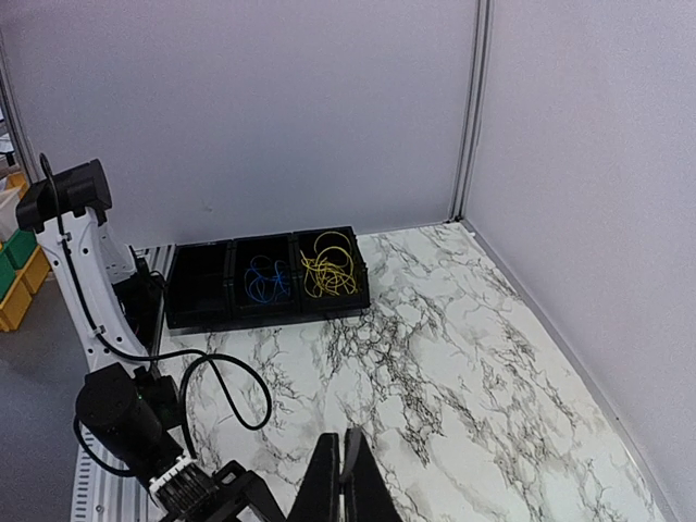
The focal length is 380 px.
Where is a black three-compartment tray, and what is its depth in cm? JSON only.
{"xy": [247, 282], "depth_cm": 69.5}
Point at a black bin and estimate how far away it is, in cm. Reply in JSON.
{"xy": [197, 296], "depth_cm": 70.7}
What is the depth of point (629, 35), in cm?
36.0
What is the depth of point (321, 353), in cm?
60.5
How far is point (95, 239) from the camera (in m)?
0.313
